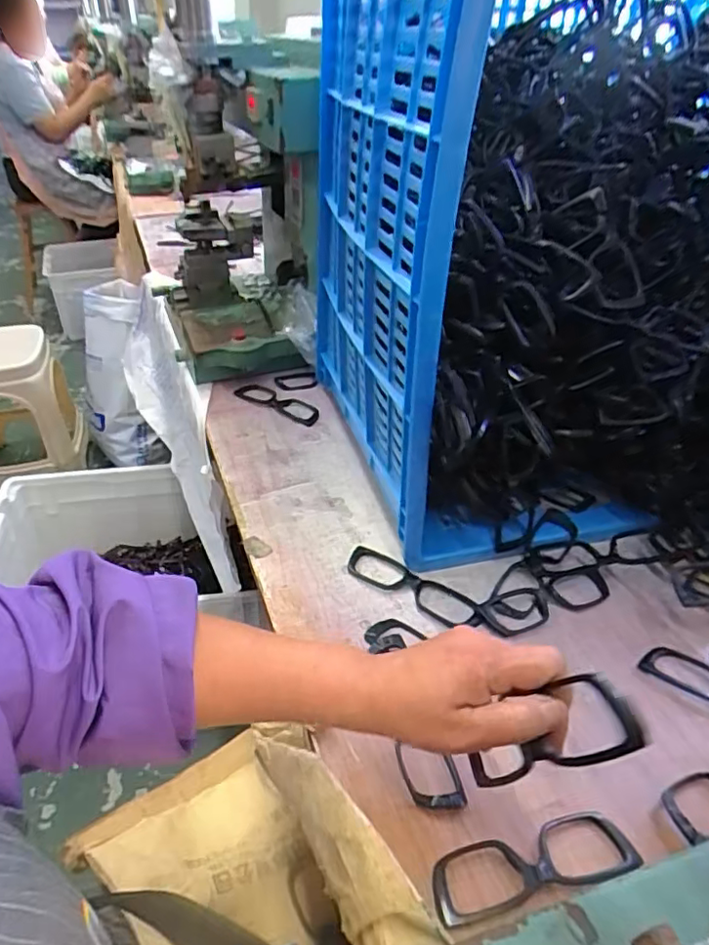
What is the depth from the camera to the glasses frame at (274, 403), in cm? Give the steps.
Edge pixels: (240, 386), (318, 420)
Real size across the view ~ 12.4 cm
Size in pixels = sqrt((318 - 240)**2 + (420 - 386)**2) = 85 px
Focal length ~ 590 px
Depth = focal length * real size / size in pixels = 590 * 12.4 / 85 = 86.1 cm
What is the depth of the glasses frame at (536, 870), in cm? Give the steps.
Edge pixels: (432, 899), (626, 836)
Real size across the view ~ 13.4 cm
Size in pixels = sqrt((626 - 432)**2 + (899 - 836)**2) = 204 px
Depth = focal length * real size / size in pixels = 590 * 13.4 / 204 = 38.8 cm
